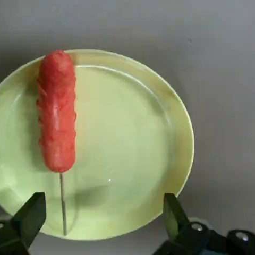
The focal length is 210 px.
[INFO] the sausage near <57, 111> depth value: 0.134 m.
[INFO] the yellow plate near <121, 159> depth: 0.196 m.
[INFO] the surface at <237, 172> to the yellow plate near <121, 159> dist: 0.126 m.
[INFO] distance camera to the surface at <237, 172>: 0.223 m.
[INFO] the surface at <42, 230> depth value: 0.193 m.
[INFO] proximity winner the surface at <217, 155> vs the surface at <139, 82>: The surface at <139, 82>.
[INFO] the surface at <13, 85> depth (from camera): 0.152 m.
